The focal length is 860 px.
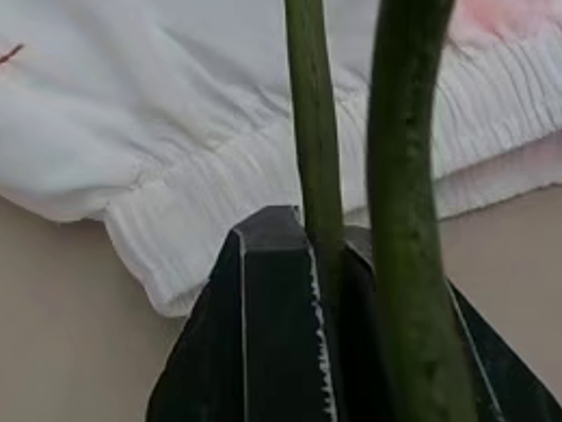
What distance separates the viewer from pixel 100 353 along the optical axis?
19.8cm

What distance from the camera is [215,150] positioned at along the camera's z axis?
198 millimetres

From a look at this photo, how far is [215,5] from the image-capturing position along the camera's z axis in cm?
20.6

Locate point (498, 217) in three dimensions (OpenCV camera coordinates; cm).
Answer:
(5.8, 0.1, 23.2)

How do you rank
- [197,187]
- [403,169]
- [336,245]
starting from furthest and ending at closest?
1. [197,187]
2. [336,245]
3. [403,169]

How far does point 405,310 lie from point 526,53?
0.180m

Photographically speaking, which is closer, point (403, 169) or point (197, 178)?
point (403, 169)

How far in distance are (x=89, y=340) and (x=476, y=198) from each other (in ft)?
0.337

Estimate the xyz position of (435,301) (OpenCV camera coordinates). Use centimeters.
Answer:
(1.2, 0.7, 6.5)

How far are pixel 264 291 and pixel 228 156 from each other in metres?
0.129

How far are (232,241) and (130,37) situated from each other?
0.424 ft

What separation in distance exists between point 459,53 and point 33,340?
0.128 meters

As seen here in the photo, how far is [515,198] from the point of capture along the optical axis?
0.767 feet

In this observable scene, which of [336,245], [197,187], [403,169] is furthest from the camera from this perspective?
[197,187]

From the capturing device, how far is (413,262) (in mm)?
65

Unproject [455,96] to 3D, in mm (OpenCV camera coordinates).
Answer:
(45, -30, 221)

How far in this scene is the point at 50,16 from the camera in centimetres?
19.5

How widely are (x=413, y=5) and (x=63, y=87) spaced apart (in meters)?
0.142

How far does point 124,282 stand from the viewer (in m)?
0.203

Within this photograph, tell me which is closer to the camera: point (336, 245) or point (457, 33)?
point (336, 245)

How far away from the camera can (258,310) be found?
70 mm

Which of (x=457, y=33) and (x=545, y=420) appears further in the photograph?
(x=457, y=33)

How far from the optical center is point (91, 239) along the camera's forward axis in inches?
7.97
